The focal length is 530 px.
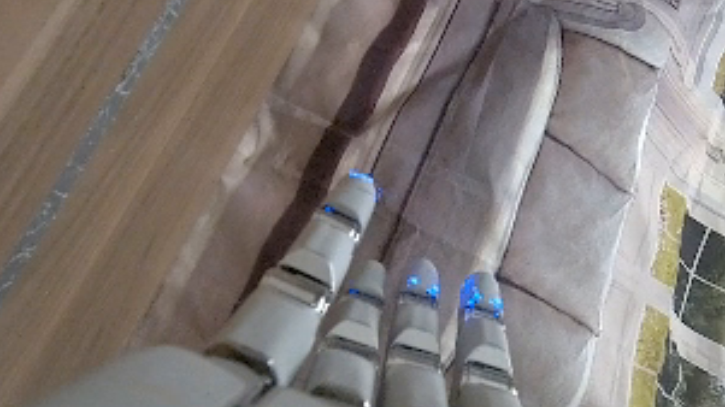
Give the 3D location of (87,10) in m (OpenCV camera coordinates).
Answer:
(-0.125, -0.081, 0.307)

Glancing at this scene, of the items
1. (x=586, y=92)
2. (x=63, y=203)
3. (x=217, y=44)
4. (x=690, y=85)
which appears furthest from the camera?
(x=690, y=85)

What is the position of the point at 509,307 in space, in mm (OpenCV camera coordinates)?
(159, 103, 552)

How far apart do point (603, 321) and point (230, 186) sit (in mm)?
440

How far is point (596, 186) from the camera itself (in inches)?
24.98

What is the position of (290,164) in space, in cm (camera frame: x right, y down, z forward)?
(-7.2, -3.4, 62.9)

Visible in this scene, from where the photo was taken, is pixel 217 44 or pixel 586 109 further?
pixel 586 109

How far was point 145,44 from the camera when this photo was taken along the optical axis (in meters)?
0.368

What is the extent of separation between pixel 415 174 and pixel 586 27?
323 millimetres

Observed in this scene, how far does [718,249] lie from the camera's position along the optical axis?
705 mm

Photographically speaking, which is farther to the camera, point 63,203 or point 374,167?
point 374,167

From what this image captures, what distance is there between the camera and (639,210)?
65.1 cm

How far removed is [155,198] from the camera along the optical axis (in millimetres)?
480

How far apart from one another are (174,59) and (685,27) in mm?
710

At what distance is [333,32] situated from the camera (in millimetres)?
681

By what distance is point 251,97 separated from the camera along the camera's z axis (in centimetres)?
60.7

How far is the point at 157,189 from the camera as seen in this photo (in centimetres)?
47.6

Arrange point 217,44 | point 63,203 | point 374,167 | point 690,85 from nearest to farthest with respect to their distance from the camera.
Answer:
point 63,203 → point 217,44 → point 374,167 → point 690,85

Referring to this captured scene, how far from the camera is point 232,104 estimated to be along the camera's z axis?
55.7 centimetres

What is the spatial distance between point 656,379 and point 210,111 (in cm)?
55.4

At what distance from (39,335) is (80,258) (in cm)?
5.2

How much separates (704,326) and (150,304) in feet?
2.292

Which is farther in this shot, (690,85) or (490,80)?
(690,85)
